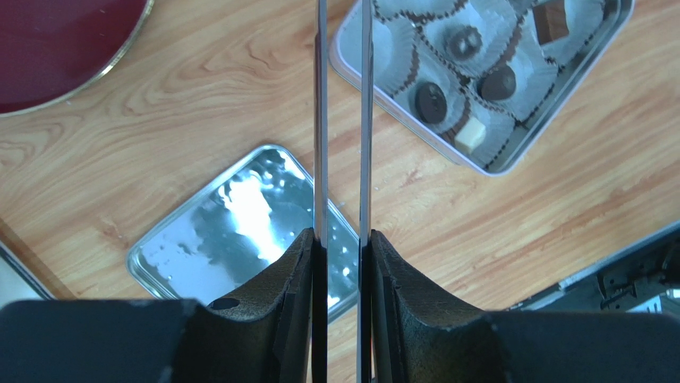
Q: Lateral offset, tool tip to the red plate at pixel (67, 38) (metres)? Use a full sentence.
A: The side offset from the fingertips to the red plate at pixel (67, 38) works out to 0.214 metres to the left.
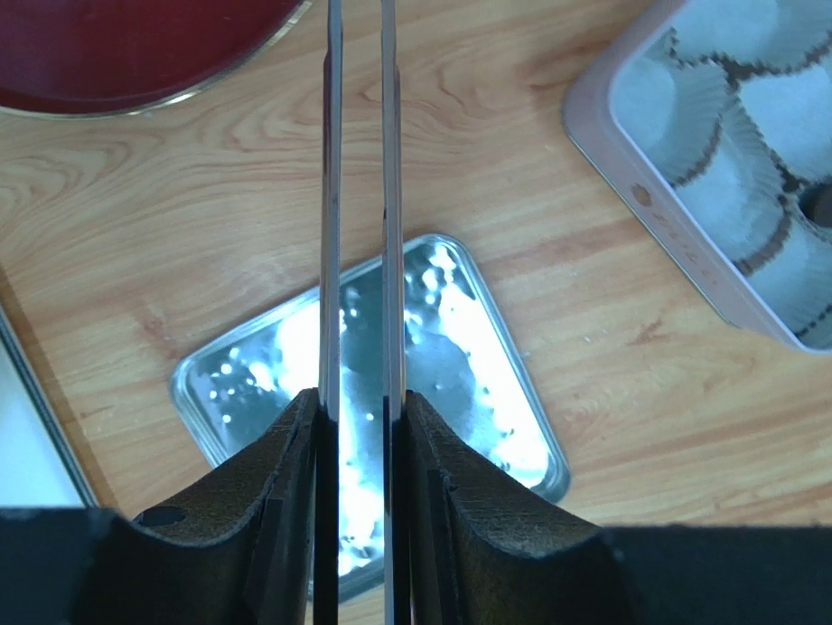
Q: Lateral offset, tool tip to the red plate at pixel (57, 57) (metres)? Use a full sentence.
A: The side offset from the fingertips to the red plate at pixel (57, 57) works out to 0.155 metres to the left.
